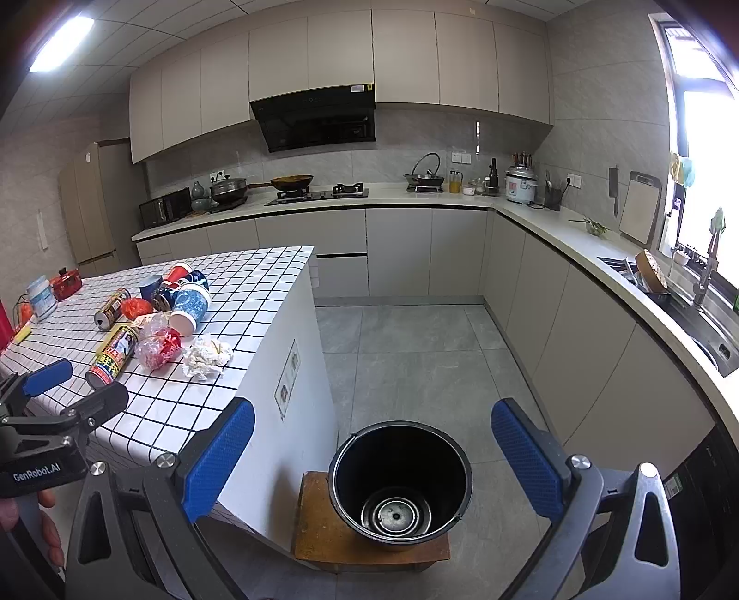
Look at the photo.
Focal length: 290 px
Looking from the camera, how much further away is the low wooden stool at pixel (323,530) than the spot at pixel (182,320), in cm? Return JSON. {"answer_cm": 11.0}
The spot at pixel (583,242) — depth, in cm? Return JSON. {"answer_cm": 98.8}
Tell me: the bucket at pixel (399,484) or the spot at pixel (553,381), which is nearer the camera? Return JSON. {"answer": "bucket at pixel (399,484)"}
